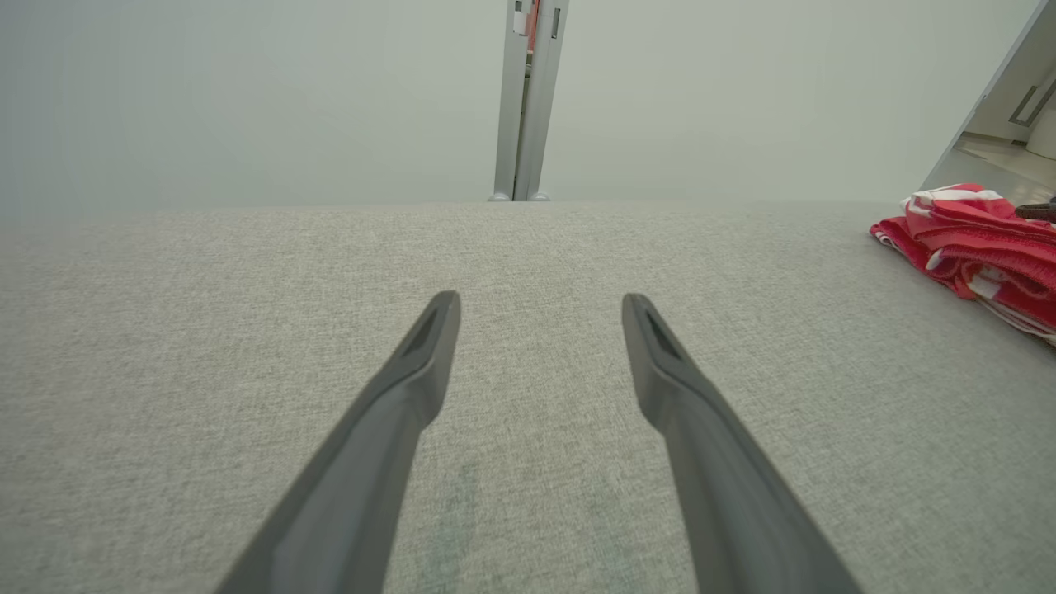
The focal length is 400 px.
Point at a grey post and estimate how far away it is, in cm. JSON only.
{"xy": [535, 100], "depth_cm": 58.6}
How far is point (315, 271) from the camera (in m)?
0.226
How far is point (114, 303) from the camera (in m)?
0.189
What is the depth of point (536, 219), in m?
0.323
